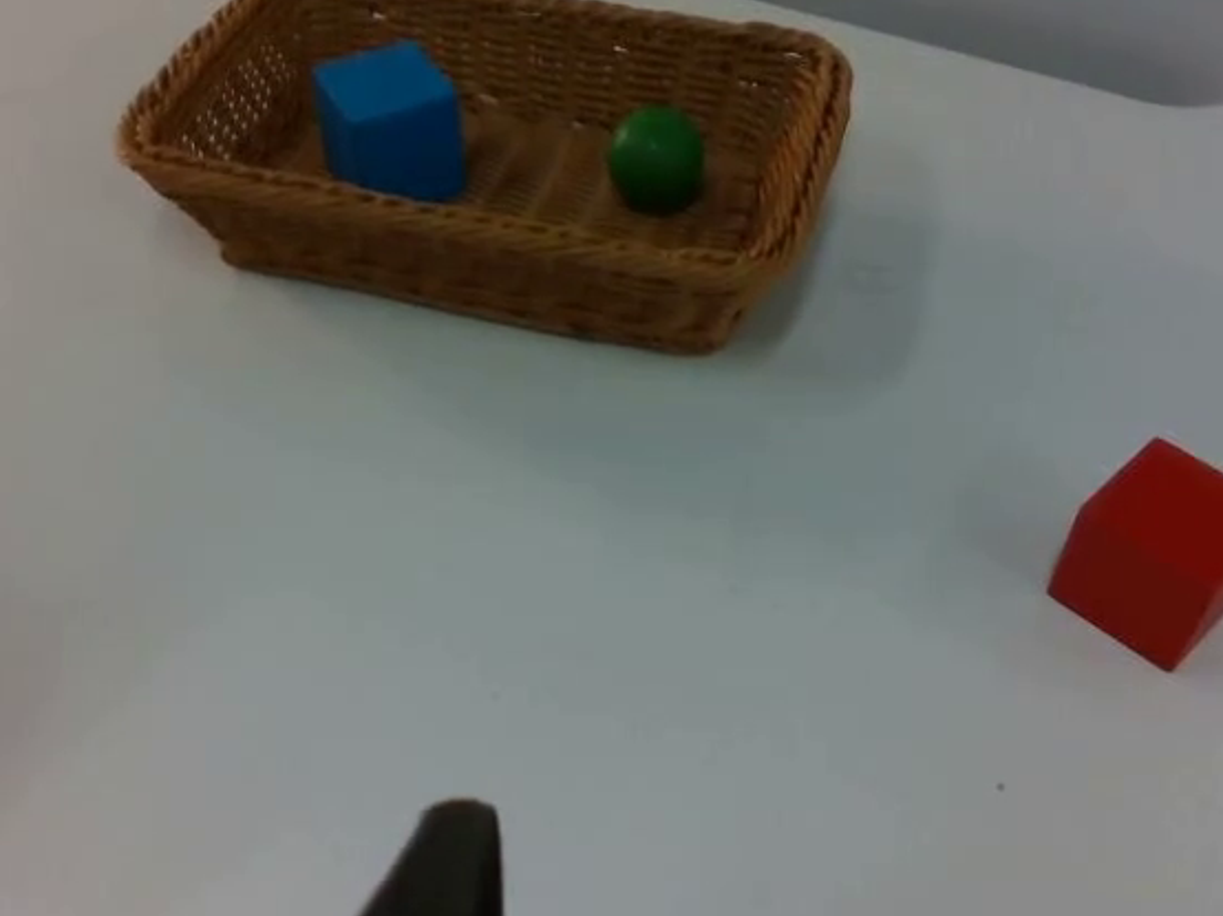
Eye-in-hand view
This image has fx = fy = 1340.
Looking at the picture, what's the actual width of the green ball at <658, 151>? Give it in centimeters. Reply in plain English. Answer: The true width of the green ball at <658, 151> is 4.1 cm.
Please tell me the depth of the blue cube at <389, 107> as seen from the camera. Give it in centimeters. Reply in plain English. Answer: In this image, the depth of the blue cube at <389, 107> is roughly 57.1 cm.
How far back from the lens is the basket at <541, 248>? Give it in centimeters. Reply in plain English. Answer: From the viewpoint of this photo, the basket at <541, 248> is 51.5 cm away.
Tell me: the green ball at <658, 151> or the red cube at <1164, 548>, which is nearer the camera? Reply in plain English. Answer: Checking the green ball at <658, 151> against the red cube at <1164, 548>, the one with less depth is the red cube.
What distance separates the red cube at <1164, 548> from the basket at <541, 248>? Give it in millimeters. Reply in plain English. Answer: Going straight from the red cube at <1164, 548> to the basket at <541, 248> covers 244 mm.
